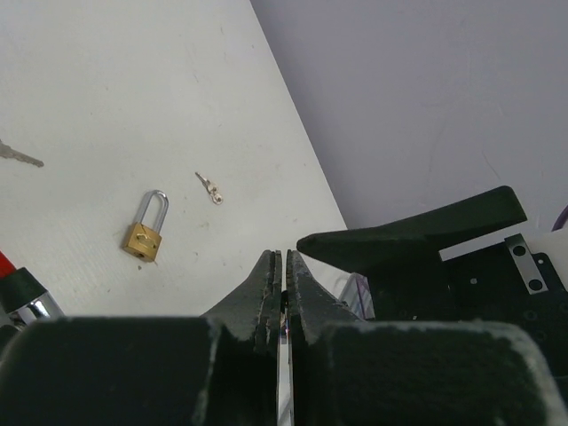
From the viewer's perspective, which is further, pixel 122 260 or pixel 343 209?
pixel 343 209

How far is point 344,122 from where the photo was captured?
730mm

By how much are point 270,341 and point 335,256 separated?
0.448 feet

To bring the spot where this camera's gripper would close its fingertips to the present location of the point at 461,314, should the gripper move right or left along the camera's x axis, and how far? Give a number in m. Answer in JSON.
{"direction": "right", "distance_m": 0.101}

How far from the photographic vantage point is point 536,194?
639 mm

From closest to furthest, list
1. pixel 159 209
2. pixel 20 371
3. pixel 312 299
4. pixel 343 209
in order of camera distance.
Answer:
pixel 20 371
pixel 312 299
pixel 159 209
pixel 343 209

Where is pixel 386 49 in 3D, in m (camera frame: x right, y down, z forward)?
(0.194, -0.318, 0.656)

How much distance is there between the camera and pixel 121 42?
371 mm

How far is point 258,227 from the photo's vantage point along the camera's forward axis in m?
0.487

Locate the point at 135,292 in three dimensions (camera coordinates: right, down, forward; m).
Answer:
(-0.130, 0.066, 0.301)

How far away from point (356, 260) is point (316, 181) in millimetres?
504

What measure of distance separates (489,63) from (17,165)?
69.5 centimetres

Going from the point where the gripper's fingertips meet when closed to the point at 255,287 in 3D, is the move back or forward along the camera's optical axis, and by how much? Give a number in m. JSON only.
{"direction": "back", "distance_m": 0.049}

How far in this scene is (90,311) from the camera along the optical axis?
265mm

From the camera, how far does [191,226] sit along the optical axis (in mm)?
380

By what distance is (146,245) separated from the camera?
1.022ft

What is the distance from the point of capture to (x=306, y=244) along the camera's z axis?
0.184 metres

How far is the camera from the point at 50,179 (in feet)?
0.882

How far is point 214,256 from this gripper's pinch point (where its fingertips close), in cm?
26.0

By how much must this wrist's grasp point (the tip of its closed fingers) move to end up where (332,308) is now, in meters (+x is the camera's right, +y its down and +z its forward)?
(0.012, 0.004, -0.064)

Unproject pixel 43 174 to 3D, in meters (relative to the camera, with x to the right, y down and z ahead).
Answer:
(-0.186, -0.032, 0.266)

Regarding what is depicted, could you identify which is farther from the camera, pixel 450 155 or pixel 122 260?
pixel 450 155

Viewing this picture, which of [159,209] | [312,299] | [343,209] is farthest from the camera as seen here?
[343,209]

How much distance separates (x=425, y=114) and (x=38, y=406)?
28.89 inches

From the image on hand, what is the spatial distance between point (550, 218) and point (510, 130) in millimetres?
185

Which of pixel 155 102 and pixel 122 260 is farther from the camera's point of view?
pixel 155 102

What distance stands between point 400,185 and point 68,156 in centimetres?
61.4
